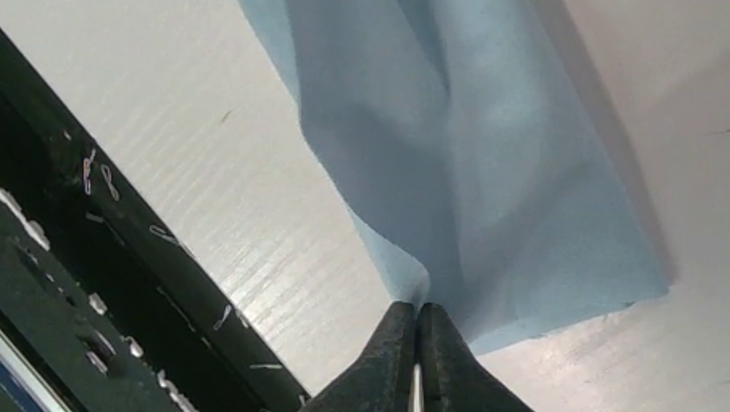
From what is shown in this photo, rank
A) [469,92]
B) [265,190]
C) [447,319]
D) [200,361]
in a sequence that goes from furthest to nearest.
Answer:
[200,361] → [265,190] → [469,92] → [447,319]

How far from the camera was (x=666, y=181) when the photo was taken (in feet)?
0.468

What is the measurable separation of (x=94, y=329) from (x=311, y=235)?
3.53 inches

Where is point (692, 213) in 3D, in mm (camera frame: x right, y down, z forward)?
(70, 1, 142)

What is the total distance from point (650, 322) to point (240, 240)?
0.358 feet

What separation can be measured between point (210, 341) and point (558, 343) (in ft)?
0.389

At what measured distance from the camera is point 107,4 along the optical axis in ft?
0.621

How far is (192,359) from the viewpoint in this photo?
0.227m

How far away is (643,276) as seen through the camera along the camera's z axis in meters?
0.149

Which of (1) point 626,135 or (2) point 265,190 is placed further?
(2) point 265,190

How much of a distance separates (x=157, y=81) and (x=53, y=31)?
35mm

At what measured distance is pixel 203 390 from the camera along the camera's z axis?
0.224 meters

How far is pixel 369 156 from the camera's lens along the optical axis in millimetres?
166

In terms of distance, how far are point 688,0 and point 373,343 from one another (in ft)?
0.294

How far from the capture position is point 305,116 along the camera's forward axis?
172 mm

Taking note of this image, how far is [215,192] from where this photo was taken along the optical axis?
19.3cm

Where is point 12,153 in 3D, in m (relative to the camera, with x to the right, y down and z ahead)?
(-0.110, -0.016, 0.227)

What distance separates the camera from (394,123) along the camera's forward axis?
0.162 metres

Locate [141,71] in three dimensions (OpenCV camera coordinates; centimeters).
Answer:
(-5.9, -3.6, 19.1)

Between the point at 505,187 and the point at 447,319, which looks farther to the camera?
the point at 505,187

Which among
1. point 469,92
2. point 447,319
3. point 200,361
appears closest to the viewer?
point 447,319

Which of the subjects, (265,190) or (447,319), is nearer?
(447,319)

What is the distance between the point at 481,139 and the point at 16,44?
138 millimetres
